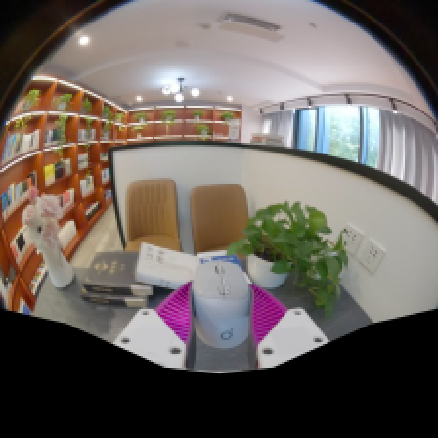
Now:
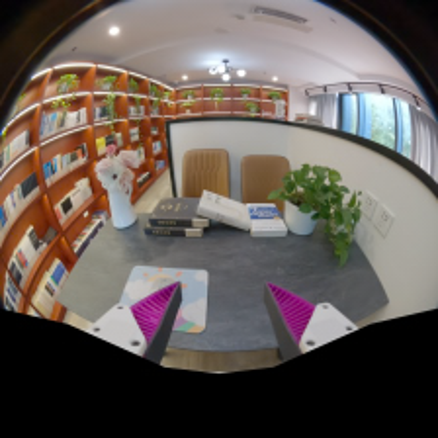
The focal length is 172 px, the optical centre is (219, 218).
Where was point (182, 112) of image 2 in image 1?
[133, 136]
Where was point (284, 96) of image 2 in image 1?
[238, 116]
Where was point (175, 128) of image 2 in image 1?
[119, 156]
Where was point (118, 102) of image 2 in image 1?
[69, 125]
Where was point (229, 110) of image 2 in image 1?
[180, 133]
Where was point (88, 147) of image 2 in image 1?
[38, 176]
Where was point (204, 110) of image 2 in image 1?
[155, 134]
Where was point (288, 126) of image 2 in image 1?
[243, 148]
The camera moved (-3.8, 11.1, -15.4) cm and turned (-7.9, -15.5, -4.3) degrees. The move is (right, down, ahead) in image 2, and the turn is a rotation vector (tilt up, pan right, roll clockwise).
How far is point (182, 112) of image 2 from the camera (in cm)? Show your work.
Match in image 1: (133, 136)
Lens distortion: too large to triangulate
Depth by eye ~ 402.8 cm
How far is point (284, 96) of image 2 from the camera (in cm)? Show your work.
Match in image 1: (238, 116)
Lens distortion: too large to triangulate
Depth by eye ~ 356.4 cm
